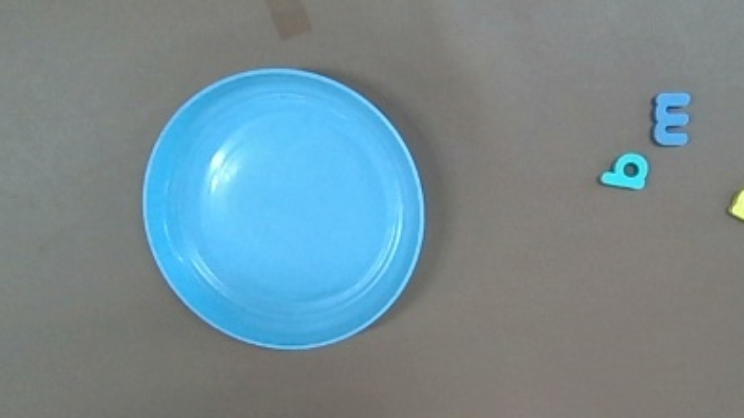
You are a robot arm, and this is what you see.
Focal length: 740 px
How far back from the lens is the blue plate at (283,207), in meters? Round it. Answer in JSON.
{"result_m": 0.54}
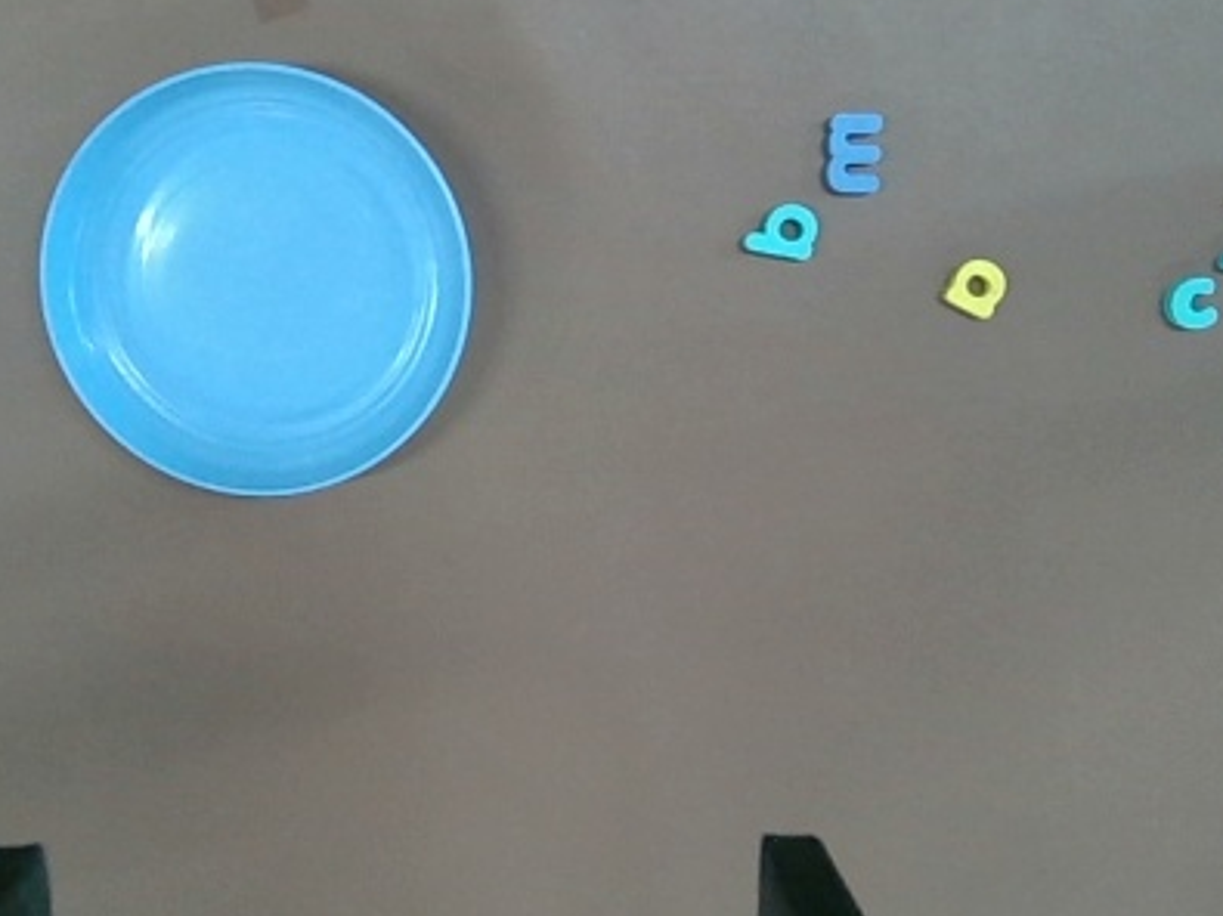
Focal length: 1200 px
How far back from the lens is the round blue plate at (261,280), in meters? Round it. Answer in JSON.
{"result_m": 0.57}
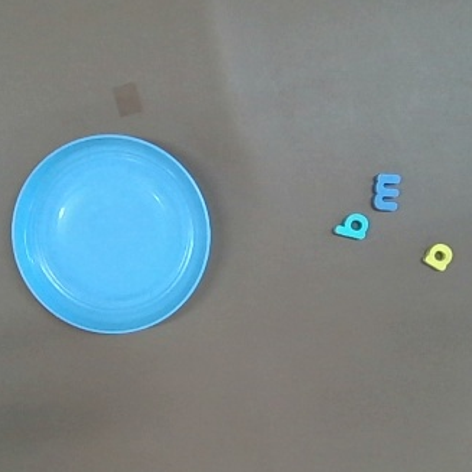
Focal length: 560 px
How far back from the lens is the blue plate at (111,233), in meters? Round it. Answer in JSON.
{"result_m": 0.57}
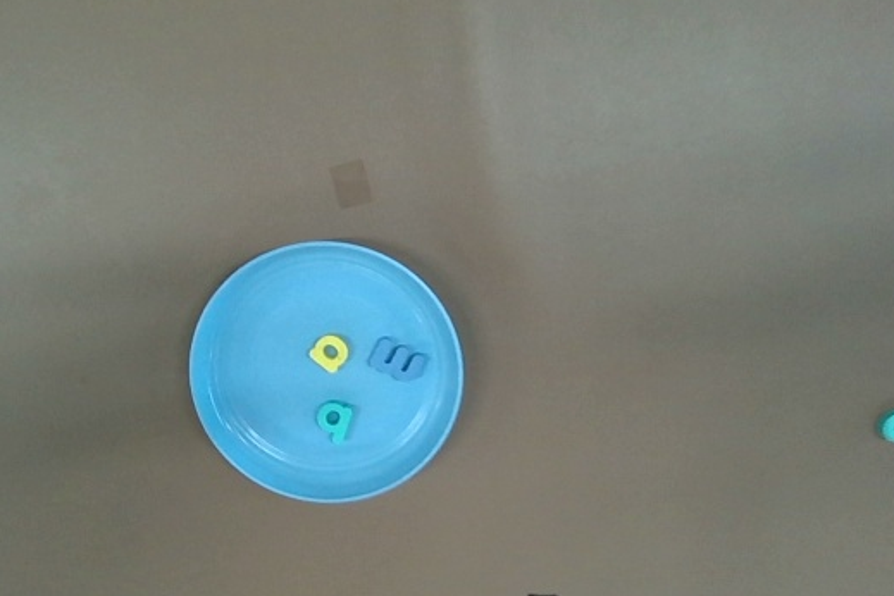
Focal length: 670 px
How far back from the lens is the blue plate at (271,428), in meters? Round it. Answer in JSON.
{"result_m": 0.51}
